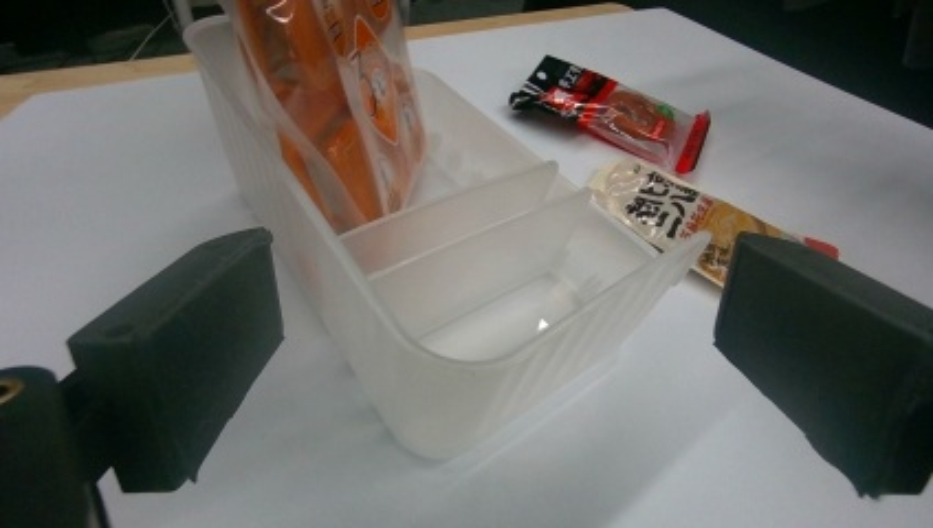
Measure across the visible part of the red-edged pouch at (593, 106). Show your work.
Actual size ≈ 15.2 cm
Edges: (526, 82), (701, 146)
Size in the image = √((701 − 526)² + (146 − 82)²) = 186 px
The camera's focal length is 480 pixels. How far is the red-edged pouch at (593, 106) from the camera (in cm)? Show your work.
Depth = focal length × actual size ÷ size in the image = 480 × 15.2 ÷ 186 = 39.2 cm
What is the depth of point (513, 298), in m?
0.259
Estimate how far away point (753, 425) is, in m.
0.226
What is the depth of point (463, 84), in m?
0.424
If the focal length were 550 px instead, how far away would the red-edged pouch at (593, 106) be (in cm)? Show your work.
Depth = focal length × actual size ÷ size in the image = 550 × 15.2 ÷ 186 = 44.9 cm
